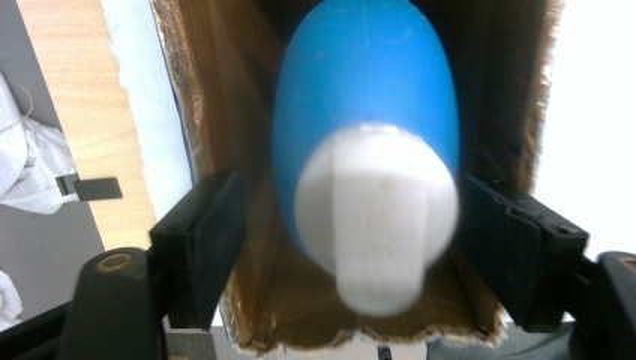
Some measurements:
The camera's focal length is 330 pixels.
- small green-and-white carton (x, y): no small green-and-white carton in view
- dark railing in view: N
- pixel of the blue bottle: (360, 98)
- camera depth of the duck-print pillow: not in the image
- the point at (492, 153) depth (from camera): 9.2 cm
